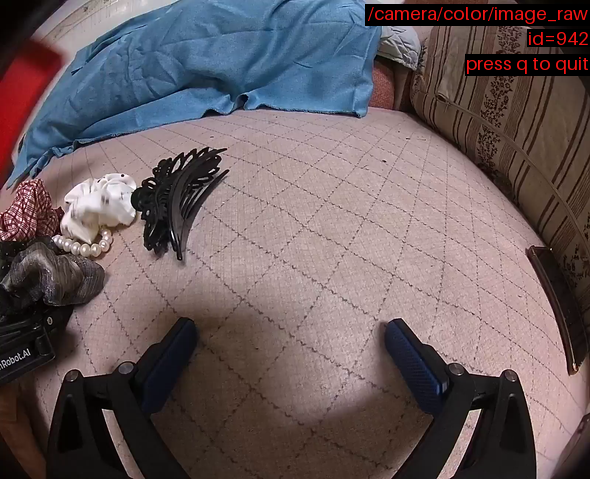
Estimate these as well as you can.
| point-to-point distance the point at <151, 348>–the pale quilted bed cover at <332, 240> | 12 cm. |
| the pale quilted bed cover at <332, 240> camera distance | 15 cm. |
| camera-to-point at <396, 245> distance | 15 cm. |
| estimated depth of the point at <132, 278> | 12 cm. |
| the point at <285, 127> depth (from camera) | 27 cm. |
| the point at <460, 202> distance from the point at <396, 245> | 13 cm. |
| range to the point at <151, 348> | 7 cm. |
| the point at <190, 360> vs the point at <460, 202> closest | The point at <190, 360>. |
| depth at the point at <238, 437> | 7 cm. |
